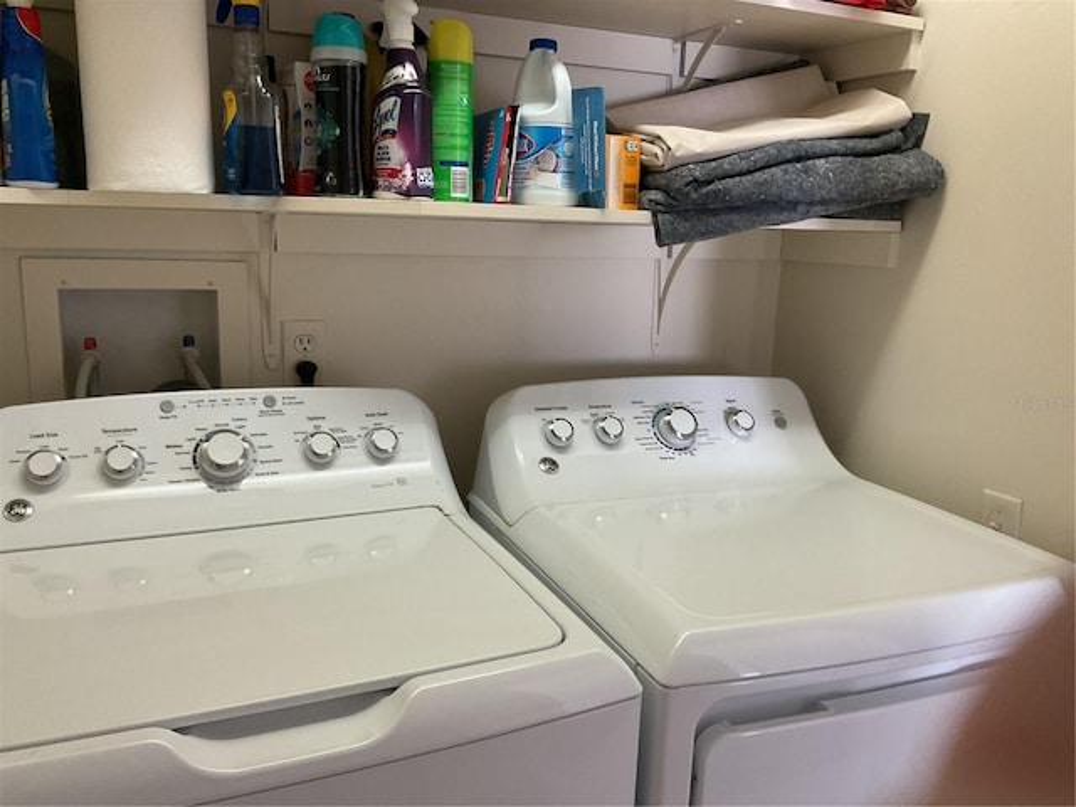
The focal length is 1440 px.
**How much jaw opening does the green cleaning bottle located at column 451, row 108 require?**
0.06 m

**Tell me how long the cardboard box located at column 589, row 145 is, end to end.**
0.19 m

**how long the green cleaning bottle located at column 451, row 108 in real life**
0.28 m

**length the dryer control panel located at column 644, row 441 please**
0.58 m

